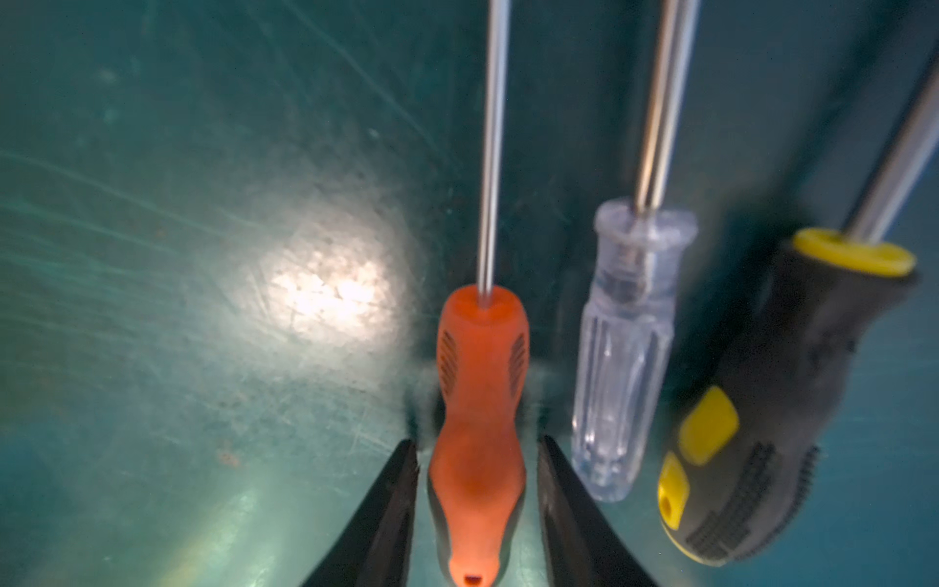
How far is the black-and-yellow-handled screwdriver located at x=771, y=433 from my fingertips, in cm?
7.1
